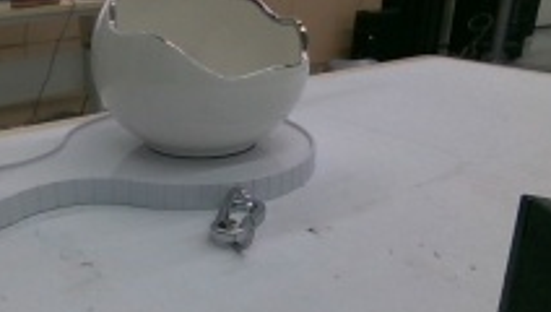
Q1. does the camera sit more than 30 cm from point (x=375, y=159)
A1. yep

Q2. Quick one: depth of point (x=422, y=45)? Use cm.
A2. 196.7 cm

Q3. Range to point (x=16, y=188)? Use cm.
A3. 28.5 cm

Q4. Can you tell how far point (x=437, y=198) is from the camera? Use cm.
A4. 34.9 cm

Q5. Quick one: depth of point (x=284, y=149)? Use cm.
A5. 37.1 cm

